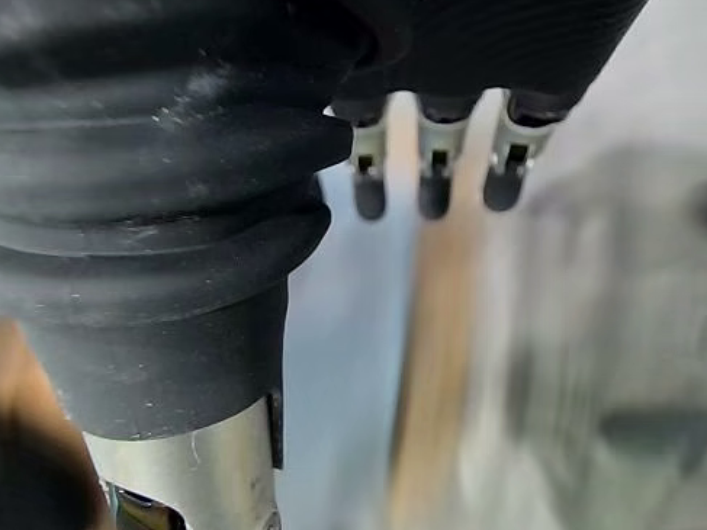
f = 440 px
[request] How far away from the viewer does point (219, 461) sit?
[reply] around 9.0 centimeters
[request] Which sits in front relative to the camera, point (241, 100) or point (362, 170)?
[reply] point (241, 100)
[request] Which is nearest the camera out of point (48, 355) and point (533, 138)?
[reply] point (48, 355)
[request] Depth estimate for point (67, 73), please.
[reply] around 4.7 centimeters
[request] i need the depth for point (266, 116)
[reply] around 6.0 centimeters
[request] Let me check the distance from point (48, 355) to point (241, 100).
[reply] around 4.9 centimeters
